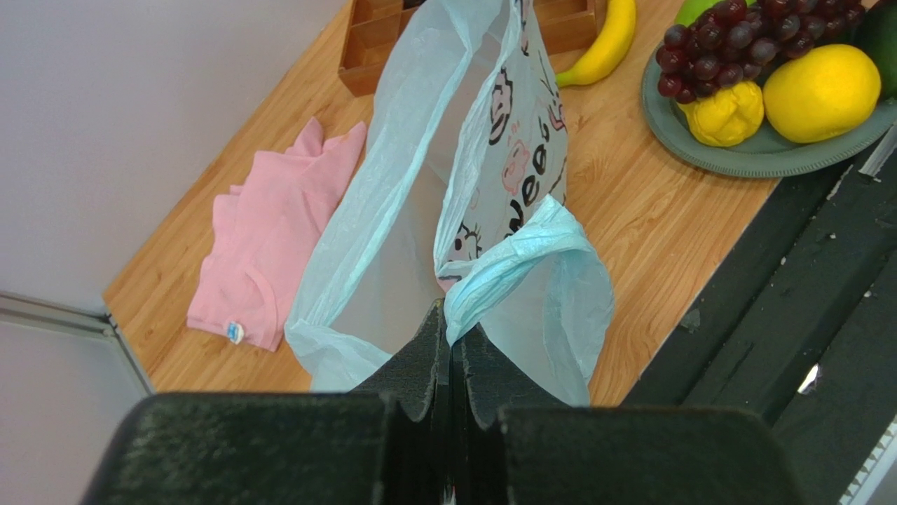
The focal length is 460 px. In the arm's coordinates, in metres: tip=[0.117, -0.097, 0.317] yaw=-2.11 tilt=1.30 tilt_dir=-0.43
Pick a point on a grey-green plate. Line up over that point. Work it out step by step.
Grey-green plate: at (767, 156)
Going straight down, the gripper lands at: (579, 402)
Error right in the picture ≈ 0.194 m
Error up in the picture ≈ 0.210 m
Picture right, in the arm's axes = (cos(yaw), sin(yaw)) = (cos(-2.11), sin(-2.11)) = (-0.513, -0.858)
Picture up, in the arm's axes = (-sin(yaw), cos(yaw)) = (0.858, -0.513)
Move = error right * picture right + error up * picture up = 0.194 * (-0.513, -0.858) + 0.210 * (0.858, -0.513) = (0.081, -0.274) m
Goal = tip + move = (0.117, -0.097) + (0.081, -0.274) = (0.198, -0.371) m
Distance to move = sqrt(0.081^2 + (-0.274)^2) = 0.286 m
Lined up to begin with (within 0.02 m)? 0.286 >= 0.02, so no
